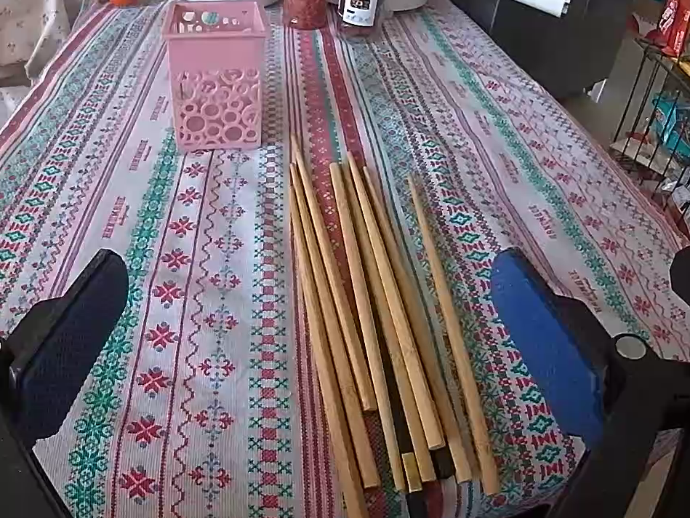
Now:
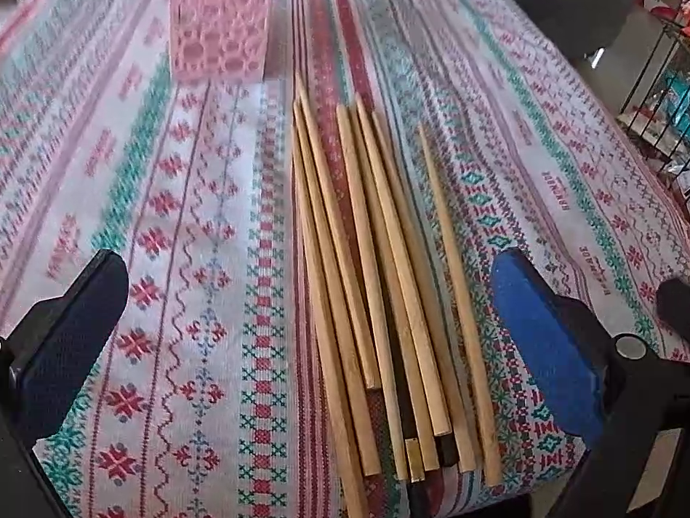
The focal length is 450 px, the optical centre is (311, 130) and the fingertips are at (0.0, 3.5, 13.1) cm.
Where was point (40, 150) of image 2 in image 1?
[61, 216]
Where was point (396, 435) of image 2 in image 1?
[393, 450]
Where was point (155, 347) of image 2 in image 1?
[171, 382]
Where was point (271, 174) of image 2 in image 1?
[272, 229]
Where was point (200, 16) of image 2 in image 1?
[199, 91]
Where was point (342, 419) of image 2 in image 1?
[341, 438]
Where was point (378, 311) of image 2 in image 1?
[372, 342]
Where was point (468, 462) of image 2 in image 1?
[464, 472]
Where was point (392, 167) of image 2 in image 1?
[383, 216]
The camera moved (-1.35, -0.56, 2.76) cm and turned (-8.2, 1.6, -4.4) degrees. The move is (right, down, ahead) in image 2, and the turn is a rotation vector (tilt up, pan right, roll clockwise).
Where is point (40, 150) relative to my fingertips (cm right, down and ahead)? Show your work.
In image 1: (61, 216)
Lens distortion: too large to triangulate
Depth by eye ≈ 24.1 cm
Right of the camera ≈ -16.8 cm
Down from the camera ≈ 1.2 cm
Offset = (right, down, depth) - fingertips = (-16.8, 1.2, 24.1) - (0.0, 3.5, 13.1) = (-16.8, -2.3, 11.0) cm
Between the fingers? no
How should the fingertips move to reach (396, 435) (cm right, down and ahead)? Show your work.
In image 1: (393, 450)
Lens distortion: too large to triangulate
Depth by eye ≈ 14.9 cm
Right of the camera ≈ 3.4 cm
Down from the camera ≈ 12.4 cm
Offset = (right, down, depth) - fingertips = (3.4, 12.4, 14.9) - (0.0, 3.5, 13.1) = (3.4, 8.9, 1.8) cm
Between the fingers? no
